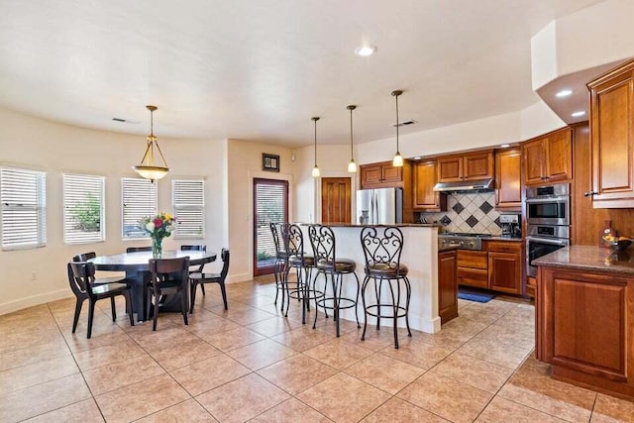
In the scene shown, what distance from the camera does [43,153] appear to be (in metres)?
4.87

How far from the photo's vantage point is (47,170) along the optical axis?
16.1ft

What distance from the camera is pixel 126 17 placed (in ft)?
7.76

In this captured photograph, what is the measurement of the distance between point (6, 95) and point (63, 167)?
1447 millimetres

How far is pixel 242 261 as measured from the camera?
21.0 ft

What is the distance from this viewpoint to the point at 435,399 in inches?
89.4

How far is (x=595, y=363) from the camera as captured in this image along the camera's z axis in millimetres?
2346

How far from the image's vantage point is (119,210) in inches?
225

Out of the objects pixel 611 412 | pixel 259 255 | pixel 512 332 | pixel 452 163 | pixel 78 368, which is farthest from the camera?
pixel 259 255

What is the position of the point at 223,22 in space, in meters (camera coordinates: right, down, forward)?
(-0.70, -1.41, 2.44)

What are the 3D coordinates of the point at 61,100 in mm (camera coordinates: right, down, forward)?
(-3143, -1367, 4051)

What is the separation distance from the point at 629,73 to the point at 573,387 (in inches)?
90.8

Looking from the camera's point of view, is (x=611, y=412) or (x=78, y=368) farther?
(x=78, y=368)

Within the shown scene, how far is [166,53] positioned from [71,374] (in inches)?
111

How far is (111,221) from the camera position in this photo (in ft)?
18.5

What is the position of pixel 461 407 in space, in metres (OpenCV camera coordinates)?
(0.95, 1.30, 2.18)

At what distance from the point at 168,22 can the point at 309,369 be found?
2914 mm

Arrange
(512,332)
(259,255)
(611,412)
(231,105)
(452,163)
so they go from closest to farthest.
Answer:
(611,412)
(512,332)
(231,105)
(452,163)
(259,255)

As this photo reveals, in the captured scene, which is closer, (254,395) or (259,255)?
(254,395)

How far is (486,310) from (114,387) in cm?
415

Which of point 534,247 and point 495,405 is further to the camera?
point 534,247

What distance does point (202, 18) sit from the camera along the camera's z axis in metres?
2.39

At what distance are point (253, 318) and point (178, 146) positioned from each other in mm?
3794
